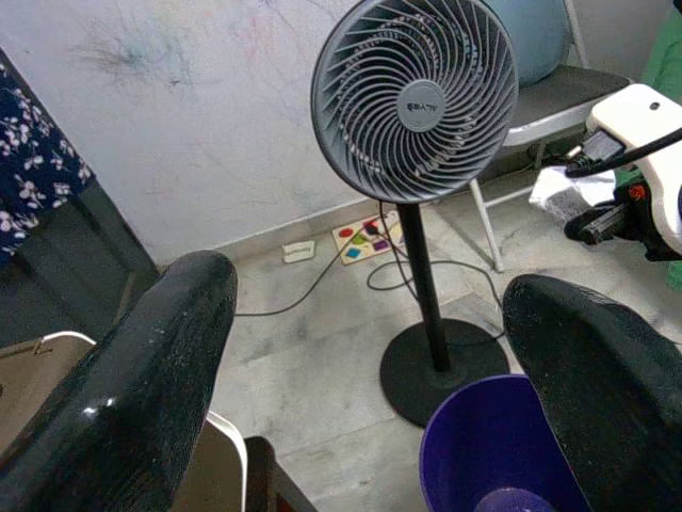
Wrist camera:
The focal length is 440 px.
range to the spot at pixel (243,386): 108 cm
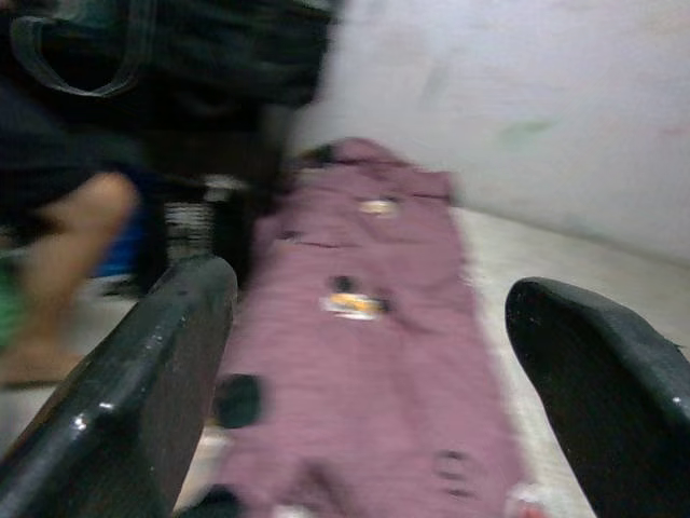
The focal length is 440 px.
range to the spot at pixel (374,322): 73 cm
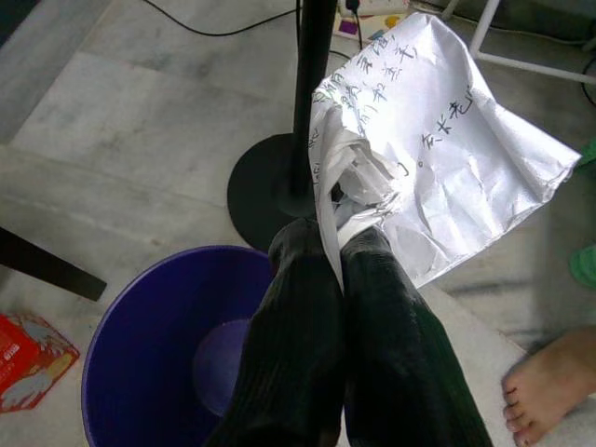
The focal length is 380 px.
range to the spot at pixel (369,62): 12 cm
